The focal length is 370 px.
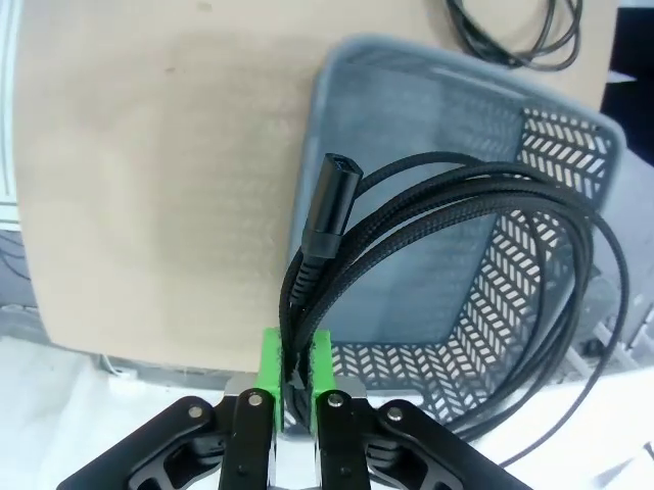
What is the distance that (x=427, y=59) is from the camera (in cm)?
16.8

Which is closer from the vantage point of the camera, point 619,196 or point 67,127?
point 67,127

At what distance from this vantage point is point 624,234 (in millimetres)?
1532

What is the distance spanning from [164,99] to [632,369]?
1.778 metres

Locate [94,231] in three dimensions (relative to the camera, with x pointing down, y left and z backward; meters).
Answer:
(-0.021, 0.222, -0.306)

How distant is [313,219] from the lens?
116 mm

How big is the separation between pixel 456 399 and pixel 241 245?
0.265 m

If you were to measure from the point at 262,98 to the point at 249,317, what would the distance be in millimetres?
215

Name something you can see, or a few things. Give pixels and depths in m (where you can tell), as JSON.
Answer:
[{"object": "cable", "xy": [441, 216]}, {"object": "basket", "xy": [409, 92], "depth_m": 0.285}]

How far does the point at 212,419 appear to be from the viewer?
90 mm

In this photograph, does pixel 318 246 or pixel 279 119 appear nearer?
pixel 318 246

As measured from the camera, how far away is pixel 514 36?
0.881 feet

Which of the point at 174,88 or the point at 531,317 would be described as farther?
the point at 531,317

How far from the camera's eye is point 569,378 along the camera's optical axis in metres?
1.840

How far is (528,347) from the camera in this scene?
11.14 inches

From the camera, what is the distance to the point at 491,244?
1.169 feet

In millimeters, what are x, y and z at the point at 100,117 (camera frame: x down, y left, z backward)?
(-116, 194, -261)

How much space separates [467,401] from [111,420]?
4.421 ft
